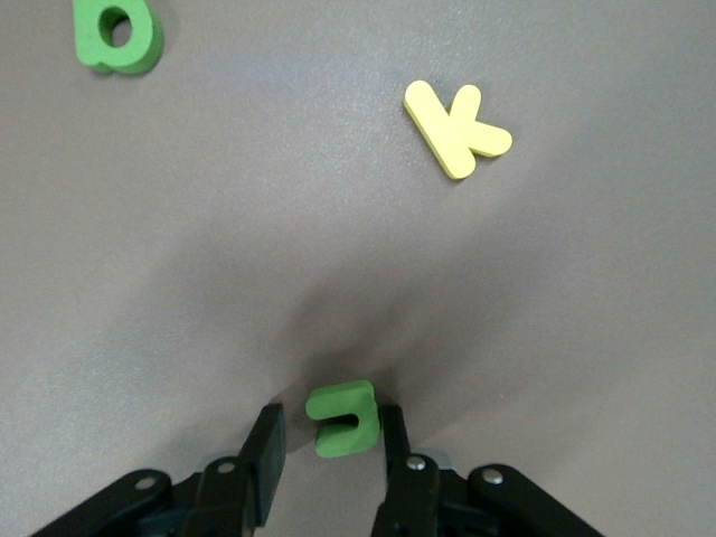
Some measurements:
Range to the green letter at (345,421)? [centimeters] About 15.5 centimeters
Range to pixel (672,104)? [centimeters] About 14.1 centimeters
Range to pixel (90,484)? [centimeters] About 15.9 centimeters
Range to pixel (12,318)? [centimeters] About 15.1 centimeters
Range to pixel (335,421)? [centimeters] About 15.6 centimeters
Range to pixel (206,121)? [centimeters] About 14.2 centimeters
